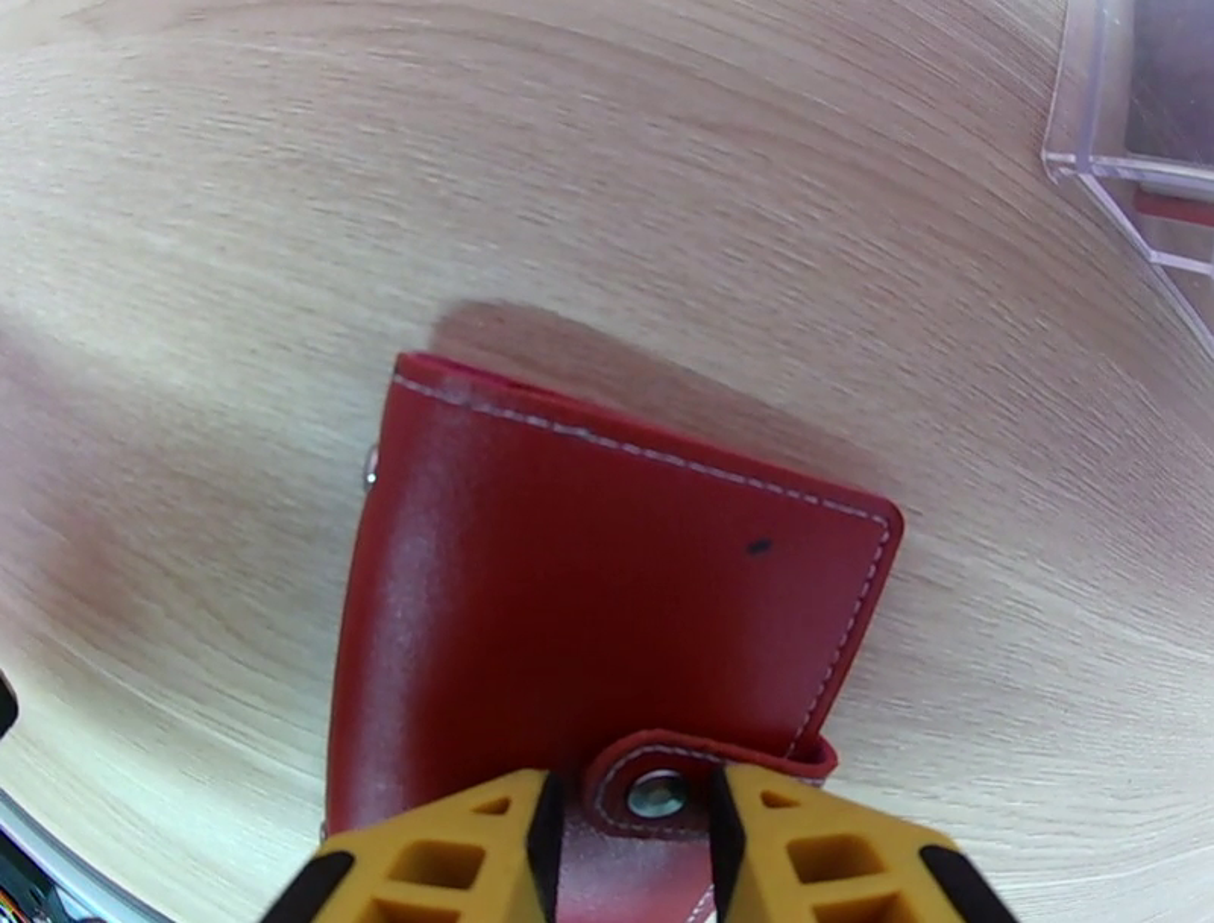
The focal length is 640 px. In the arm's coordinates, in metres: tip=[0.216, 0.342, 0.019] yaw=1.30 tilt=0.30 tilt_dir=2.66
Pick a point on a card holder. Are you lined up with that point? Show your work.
Card holder: at (607, 607)
Going straight down, the gripper lands at: (642, 794)
Offset right in the picture ≈ -0.005 m
Offset up in the picture ≈ 0.033 m
Picture right, in the arm's axes = (cos(yaw), sin(yaw)) = (cos(1.30), sin(1.30)) = (0.267, 0.964)
Picture up, in the arm's axes = (-sin(yaw), cos(yaw)) = (-0.964, 0.267)
Move = offset right * picture right + offset up * picture up = -0.005 * (0.267, 0.964) + 0.033 * (-0.964, 0.267) = (-0.033, 0.004) m
New position = tip + move = (0.216, 0.342) + (-0.033, 0.004) = (0.183, 0.346) m
Distance to move = sqrt((-0.033)^2 + 0.004^2) = 0.033 m
Lined up (within 0.02 m)? 0.033 >= 0.02, so no
